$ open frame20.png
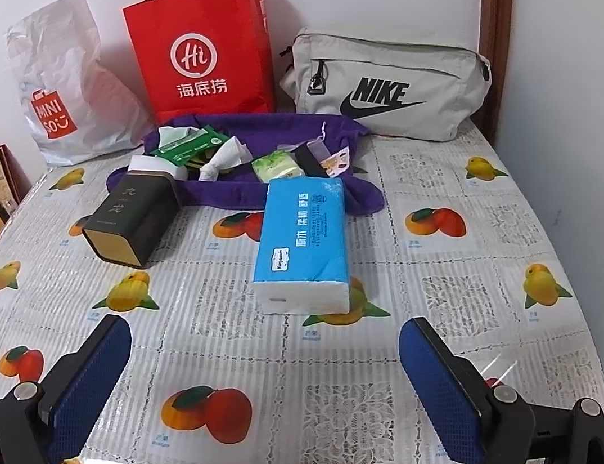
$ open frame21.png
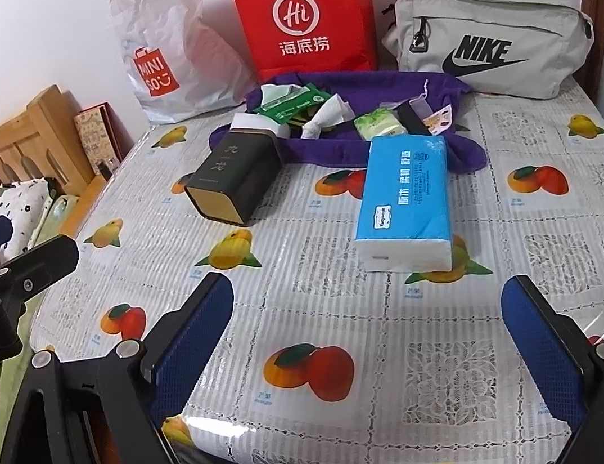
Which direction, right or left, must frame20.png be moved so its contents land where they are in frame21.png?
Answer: right
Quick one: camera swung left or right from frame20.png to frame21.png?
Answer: left
